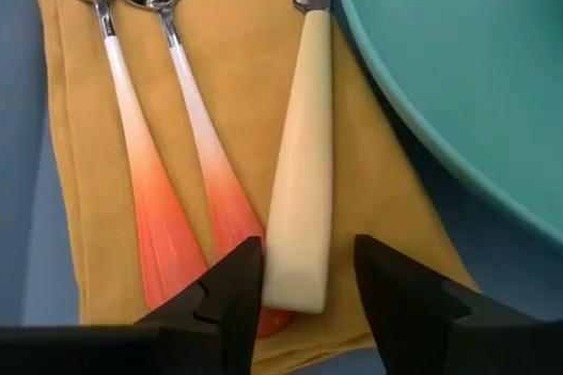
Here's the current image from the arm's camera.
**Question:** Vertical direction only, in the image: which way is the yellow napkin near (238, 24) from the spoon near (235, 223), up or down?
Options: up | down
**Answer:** up

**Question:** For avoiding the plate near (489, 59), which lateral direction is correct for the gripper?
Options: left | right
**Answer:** left

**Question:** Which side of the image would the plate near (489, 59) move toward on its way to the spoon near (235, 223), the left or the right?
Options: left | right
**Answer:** left

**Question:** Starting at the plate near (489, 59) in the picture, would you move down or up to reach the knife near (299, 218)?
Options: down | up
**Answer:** down

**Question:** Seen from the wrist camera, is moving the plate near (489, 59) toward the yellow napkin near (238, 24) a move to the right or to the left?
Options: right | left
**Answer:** left

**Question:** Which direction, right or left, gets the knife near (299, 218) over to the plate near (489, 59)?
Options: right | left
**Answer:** right

